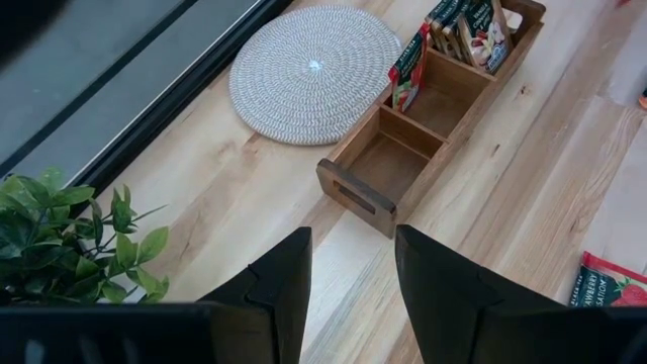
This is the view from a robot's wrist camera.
Q1. If a grasp were aimed at the exact centre of this view, on which side of the red strawberry tea packet near x=610, y=286 would the gripper close, left or right?
A1. Left

Q2. If someone pokes the left side of the red strawberry tea packet near x=610, y=286 from the camera's perspective, does it slide farther or closer with respect to the plant near x=62, y=267?
A2. Farther

Q3. Hooking the plant near x=62, y=267 and towing it leftward across the picture would take it which way, toward the centre or away from the centre?
A3. Away from the centre

